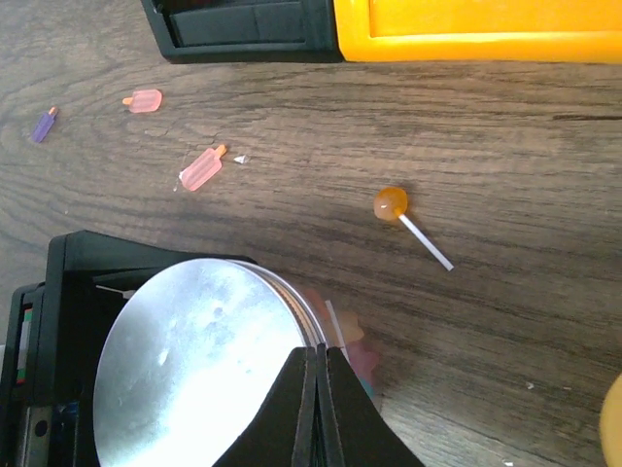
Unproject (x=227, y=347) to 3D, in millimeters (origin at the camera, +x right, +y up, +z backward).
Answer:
(-27, -38, -124)

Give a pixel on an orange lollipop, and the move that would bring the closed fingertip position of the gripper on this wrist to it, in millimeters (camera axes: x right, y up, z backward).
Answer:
(391, 203), offset (33, 47, -64)

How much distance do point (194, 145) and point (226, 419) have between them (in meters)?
0.173

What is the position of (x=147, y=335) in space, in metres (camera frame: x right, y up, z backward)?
(-0.059, -0.037, -0.138)

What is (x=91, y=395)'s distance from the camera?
15.8 centimetres

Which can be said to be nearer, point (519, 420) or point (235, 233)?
point (519, 420)

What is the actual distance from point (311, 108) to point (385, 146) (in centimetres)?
5.0

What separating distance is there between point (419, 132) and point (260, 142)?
0.089 meters

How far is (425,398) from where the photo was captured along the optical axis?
5.80 inches

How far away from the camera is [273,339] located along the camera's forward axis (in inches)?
4.65

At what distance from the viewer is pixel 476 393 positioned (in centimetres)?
14.0

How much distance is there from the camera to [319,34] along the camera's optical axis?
0.164m

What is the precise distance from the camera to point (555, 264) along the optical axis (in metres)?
0.137

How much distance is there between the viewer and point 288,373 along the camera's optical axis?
7.7 cm

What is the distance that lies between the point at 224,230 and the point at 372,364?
0.108m

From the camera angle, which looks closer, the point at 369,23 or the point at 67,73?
the point at 369,23

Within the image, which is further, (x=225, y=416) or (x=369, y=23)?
(x=369, y=23)

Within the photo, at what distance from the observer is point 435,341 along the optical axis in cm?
15.0
